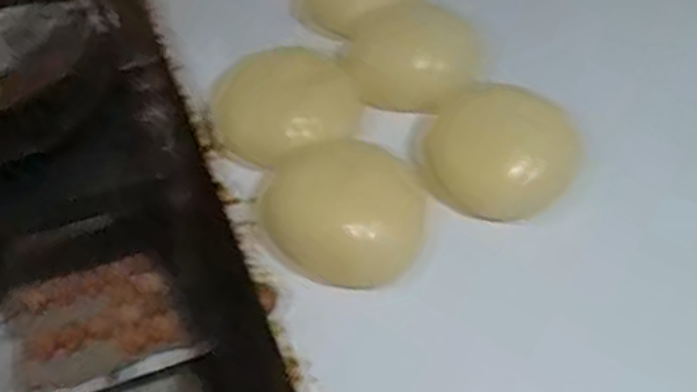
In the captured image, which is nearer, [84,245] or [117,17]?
[117,17]

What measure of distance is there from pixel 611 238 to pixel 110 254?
83.4 cm

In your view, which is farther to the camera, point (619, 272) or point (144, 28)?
point (144, 28)

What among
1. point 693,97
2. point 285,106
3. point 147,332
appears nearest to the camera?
point 285,106

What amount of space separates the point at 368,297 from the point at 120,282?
2.038 ft

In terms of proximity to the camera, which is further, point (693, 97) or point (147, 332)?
point (693, 97)

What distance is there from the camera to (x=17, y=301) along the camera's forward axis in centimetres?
128.4

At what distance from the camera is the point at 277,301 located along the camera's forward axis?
2.438 ft

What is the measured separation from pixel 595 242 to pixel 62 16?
705mm

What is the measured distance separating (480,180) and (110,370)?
734 mm

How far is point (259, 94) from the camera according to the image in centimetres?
90.6

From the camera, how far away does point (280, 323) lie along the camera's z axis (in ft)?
2.412

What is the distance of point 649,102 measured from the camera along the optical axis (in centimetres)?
144.6

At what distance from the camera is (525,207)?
31.84 inches

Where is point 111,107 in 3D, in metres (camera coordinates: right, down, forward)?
(-0.334, -0.125, 1.057)

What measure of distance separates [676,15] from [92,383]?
1.219 m

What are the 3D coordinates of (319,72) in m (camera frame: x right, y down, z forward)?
(-0.036, -0.153, 0.939)

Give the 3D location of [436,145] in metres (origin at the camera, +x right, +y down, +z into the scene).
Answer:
(0.096, -0.056, 0.849)

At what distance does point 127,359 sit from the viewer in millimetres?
1235

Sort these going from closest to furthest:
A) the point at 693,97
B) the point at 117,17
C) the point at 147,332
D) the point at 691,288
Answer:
the point at 691,288
the point at 117,17
the point at 147,332
the point at 693,97

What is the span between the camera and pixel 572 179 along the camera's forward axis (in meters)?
0.798

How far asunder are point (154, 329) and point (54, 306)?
8.05 inches

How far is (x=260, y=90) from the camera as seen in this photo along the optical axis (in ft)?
2.981
